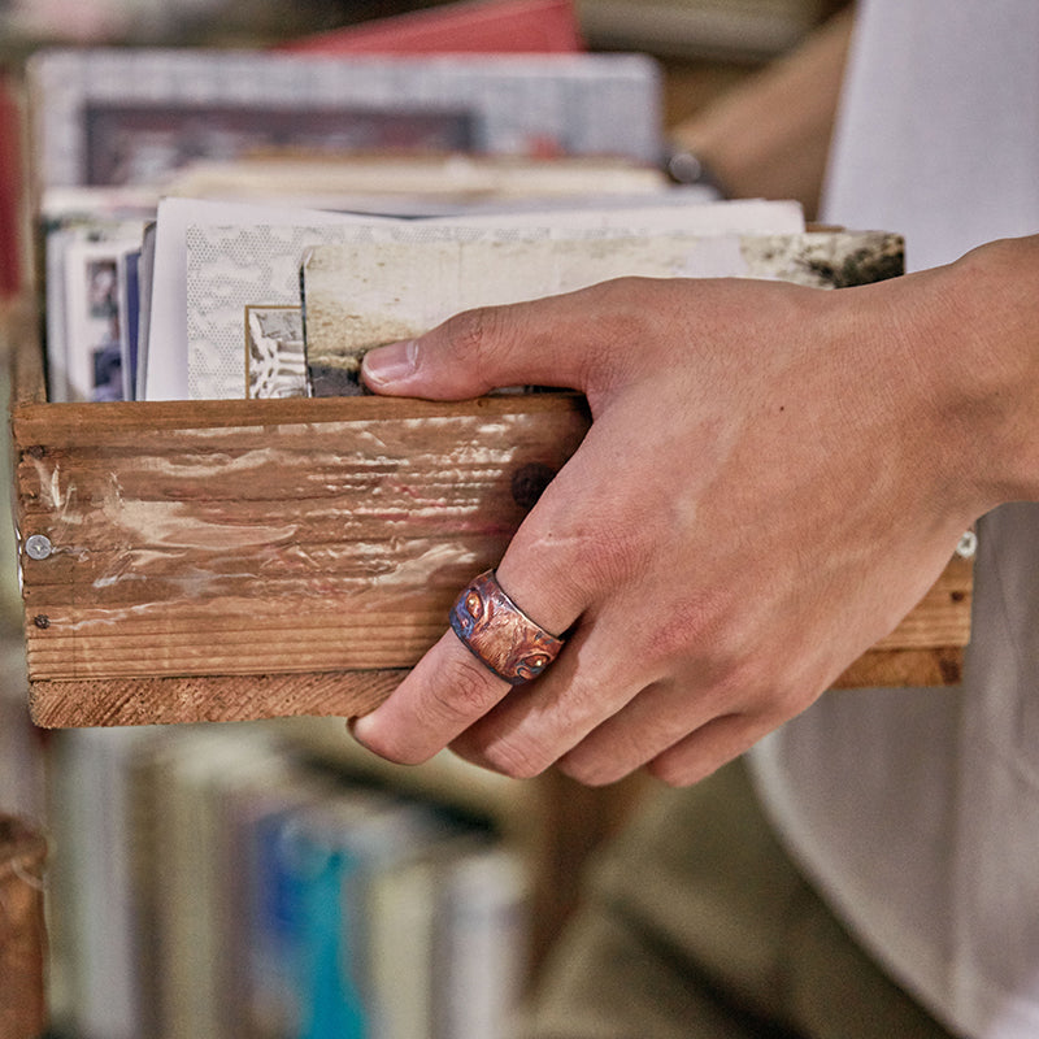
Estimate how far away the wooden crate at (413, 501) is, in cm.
72.8
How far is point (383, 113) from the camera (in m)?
1.06
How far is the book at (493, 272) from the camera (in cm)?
74.3
